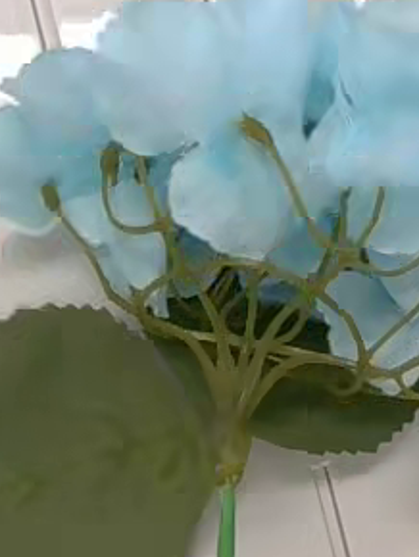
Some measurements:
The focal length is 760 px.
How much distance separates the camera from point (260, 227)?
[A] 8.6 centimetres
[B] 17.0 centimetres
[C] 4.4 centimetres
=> [B]
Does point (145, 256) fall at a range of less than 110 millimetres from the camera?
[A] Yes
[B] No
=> [B]
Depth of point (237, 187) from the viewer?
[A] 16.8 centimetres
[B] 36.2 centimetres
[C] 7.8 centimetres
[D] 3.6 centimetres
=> [A]
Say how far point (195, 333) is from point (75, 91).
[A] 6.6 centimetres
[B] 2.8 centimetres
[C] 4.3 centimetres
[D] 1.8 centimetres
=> [A]
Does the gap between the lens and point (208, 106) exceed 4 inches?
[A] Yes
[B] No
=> [A]
